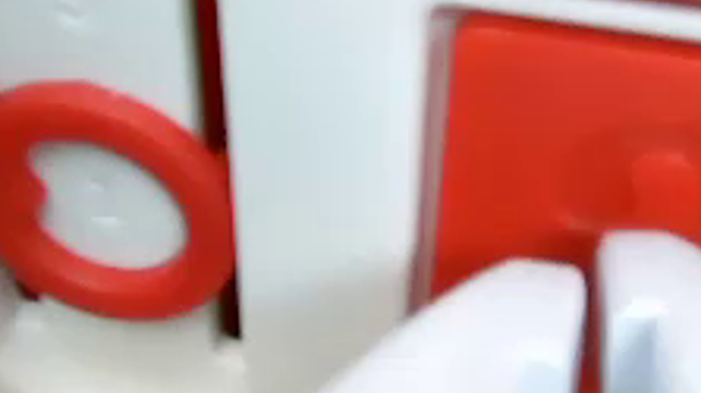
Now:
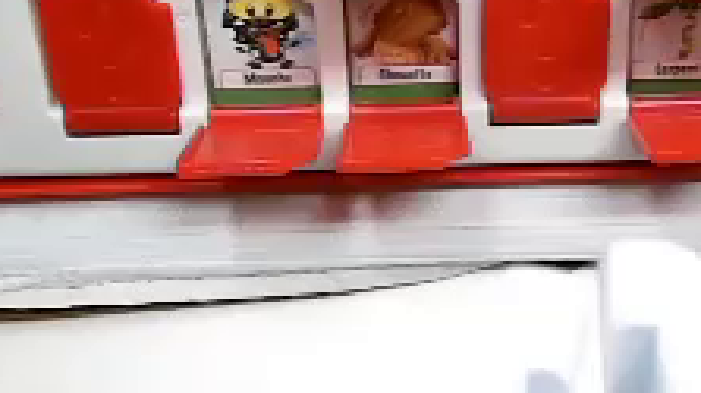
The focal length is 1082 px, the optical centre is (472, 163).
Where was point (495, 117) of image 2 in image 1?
out of view
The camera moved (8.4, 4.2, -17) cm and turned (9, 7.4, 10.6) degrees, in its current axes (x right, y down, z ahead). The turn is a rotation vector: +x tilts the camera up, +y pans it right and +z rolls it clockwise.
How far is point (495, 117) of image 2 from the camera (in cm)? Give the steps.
Match in image 1: out of view, so can't triangulate
Depth ≈ 25.0 cm
